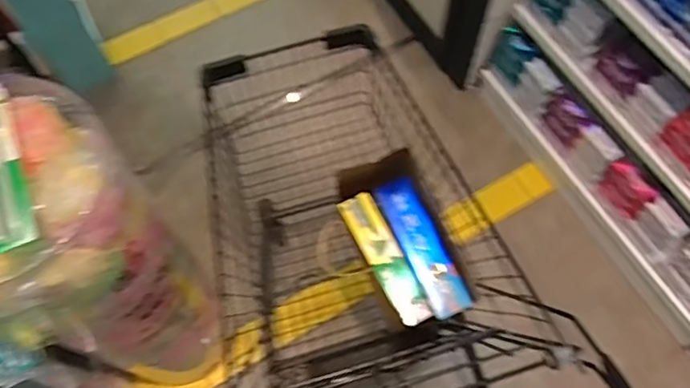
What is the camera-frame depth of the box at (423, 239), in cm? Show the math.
Opposite edges: (389, 182), (457, 313)
Actual size across the view ≈ 23.8 cm
Size in pixels = √((457 - 389)² + (313 - 182)²) = 148 px
Focal length ≈ 590 px
Distance from the camera = focal length × actual size / size in pixels = 590 × 23.8 / 148 = 94.9 cm
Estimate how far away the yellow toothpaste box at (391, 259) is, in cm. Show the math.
Opposite edges: (351, 198), (420, 323)
Actual size across the view ≈ 23.1 cm
Size in pixels = √((420 - 351)² + (323 - 198)²) = 143 px
Distance from the camera = focal length × actual size / size in pixels = 590 × 23.1 / 143 = 95.3 cm
